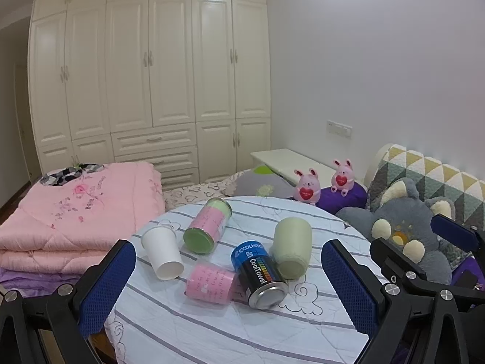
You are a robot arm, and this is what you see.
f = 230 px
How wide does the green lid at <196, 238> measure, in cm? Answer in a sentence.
The width across the green lid at <196, 238> works out to 6.4 cm.
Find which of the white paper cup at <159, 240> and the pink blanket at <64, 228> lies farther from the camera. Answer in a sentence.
Between the pink blanket at <64, 228> and the white paper cup at <159, 240>, the one that lies farther from the camera is the pink blanket.
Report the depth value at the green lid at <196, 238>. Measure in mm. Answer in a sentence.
Looking through the camera, the green lid at <196, 238> is about 427 mm away.
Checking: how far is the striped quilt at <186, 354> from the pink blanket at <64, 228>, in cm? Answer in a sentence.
A string stretched from the striped quilt at <186, 354> to the pink blanket at <64, 228> would measure 79.2 cm.
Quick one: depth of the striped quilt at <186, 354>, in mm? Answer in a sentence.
The z-distance from the camera to the striped quilt at <186, 354> is 229 mm.
